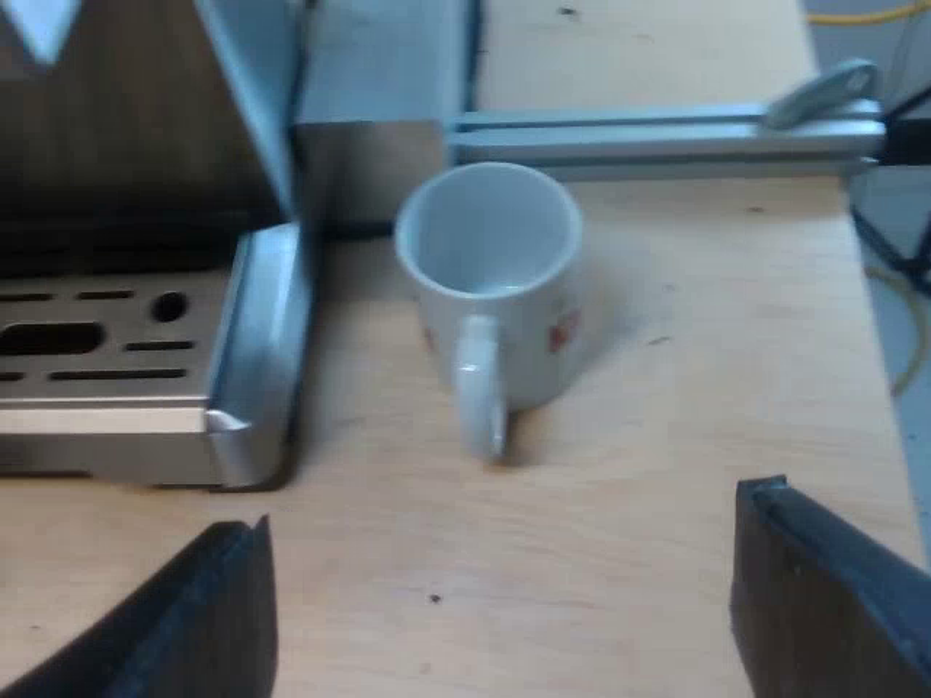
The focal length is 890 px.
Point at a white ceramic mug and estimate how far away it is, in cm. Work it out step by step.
Pixel: (489, 233)
Edges: (465, 166), (546, 398)
Apparent size = √((546 - 465)² + (398 - 166)²) = 246 px
Actual size ≈ 11.8 cm
Distance from the camera = focal length · actual size / apparent size = 890 · 11.8 / 246 = 42.7 cm
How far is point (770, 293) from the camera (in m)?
0.471
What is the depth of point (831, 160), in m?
0.506
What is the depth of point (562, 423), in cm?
43.9
